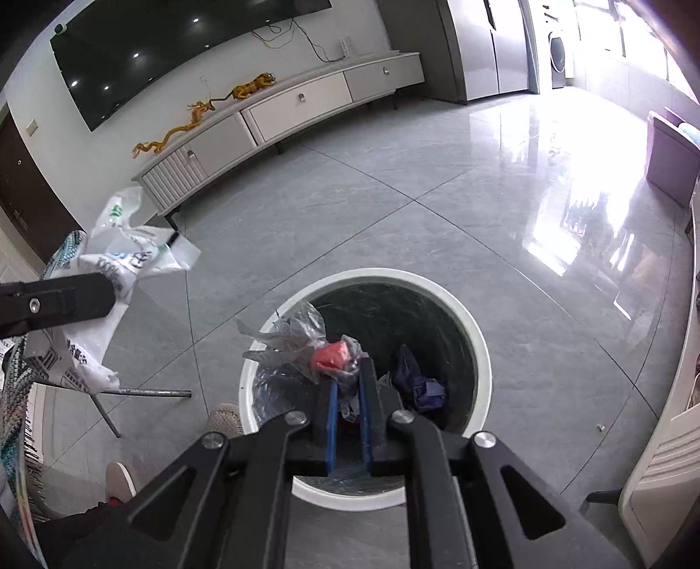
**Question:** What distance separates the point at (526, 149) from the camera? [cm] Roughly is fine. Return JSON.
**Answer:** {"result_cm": 81}

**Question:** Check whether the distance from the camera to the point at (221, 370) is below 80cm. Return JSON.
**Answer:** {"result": true}

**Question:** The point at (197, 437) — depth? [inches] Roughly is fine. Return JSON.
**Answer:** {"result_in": 20}

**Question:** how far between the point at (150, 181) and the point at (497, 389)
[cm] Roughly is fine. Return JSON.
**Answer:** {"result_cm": 154}

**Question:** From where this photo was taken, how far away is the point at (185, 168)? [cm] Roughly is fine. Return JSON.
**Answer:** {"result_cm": 104}

